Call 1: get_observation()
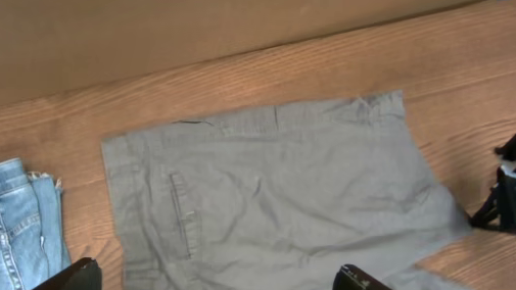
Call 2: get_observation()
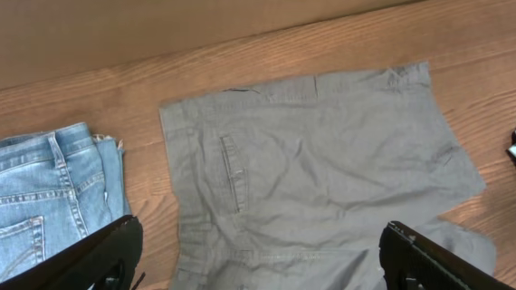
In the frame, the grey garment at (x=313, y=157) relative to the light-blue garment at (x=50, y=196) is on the right.
